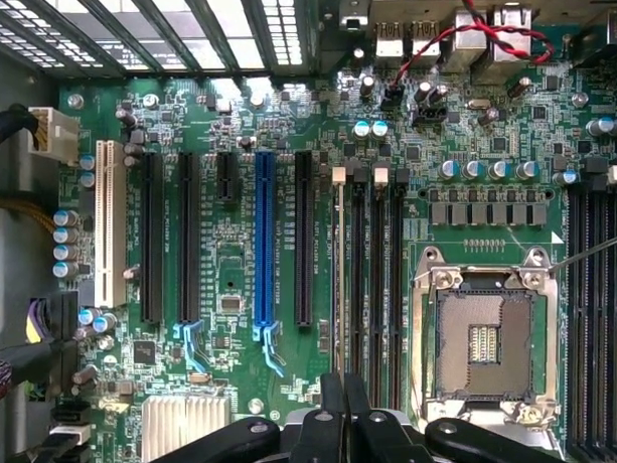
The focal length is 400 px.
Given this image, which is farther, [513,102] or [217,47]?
[513,102]

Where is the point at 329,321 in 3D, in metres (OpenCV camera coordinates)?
(0.011, 0.048, 0.211)

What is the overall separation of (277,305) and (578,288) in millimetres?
159

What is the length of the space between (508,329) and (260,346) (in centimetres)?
13.2

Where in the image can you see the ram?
[339, 283]

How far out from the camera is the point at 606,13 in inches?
7.23

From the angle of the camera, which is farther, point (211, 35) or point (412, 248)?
point (412, 248)

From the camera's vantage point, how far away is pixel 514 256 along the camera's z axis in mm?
208

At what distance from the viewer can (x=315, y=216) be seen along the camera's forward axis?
21.3 centimetres

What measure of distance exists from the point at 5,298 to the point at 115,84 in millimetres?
124

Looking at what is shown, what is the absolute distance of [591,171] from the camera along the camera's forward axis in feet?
0.66

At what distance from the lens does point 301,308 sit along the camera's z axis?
0.21 m

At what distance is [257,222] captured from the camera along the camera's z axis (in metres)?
0.21

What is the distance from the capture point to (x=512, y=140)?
210 mm

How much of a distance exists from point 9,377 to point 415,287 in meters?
0.18

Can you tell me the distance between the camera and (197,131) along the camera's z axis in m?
0.22

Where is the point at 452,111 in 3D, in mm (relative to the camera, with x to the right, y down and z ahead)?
(77, -64, 211)

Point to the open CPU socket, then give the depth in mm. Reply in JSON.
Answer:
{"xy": [483, 339], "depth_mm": 207}
